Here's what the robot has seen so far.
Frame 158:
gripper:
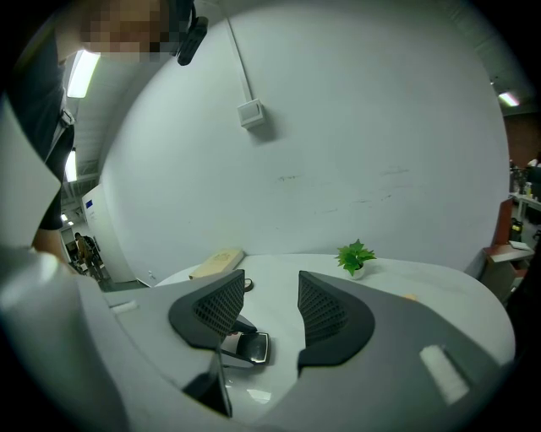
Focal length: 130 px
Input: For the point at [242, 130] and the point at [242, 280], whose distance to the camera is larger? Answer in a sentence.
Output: The more distant is the point at [242, 130].
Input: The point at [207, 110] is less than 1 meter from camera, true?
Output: yes
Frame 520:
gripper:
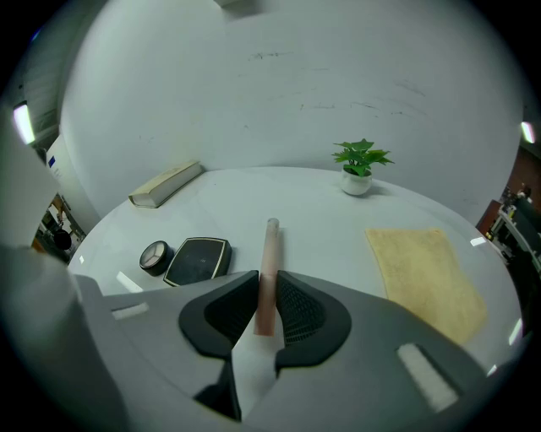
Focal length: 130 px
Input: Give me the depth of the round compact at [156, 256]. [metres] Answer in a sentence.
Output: The camera is 0.128 meters from the round compact at [156, 256].
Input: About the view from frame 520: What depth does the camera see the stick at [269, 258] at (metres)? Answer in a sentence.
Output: The camera is 0.126 meters from the stick at [269, 258].
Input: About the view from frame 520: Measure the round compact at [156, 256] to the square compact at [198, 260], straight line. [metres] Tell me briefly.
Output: Around 0.074 meters, point to point.
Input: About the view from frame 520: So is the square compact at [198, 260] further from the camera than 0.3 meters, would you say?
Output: no
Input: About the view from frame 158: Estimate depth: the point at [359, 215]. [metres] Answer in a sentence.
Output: It's about 0.426 meters away.
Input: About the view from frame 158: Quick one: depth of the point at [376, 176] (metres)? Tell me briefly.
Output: About 0.374 meters.
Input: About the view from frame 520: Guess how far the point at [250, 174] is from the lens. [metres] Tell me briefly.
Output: 0.349 meters or so.
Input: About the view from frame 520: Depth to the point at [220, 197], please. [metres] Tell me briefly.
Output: About 0.264 meters.
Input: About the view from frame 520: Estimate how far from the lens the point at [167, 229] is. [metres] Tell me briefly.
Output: 0.197 meters.
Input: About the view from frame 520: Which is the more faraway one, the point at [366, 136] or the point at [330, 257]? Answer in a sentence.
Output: The point at [366, 136] is more distant.
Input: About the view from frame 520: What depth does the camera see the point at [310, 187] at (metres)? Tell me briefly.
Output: 0.255 meters.
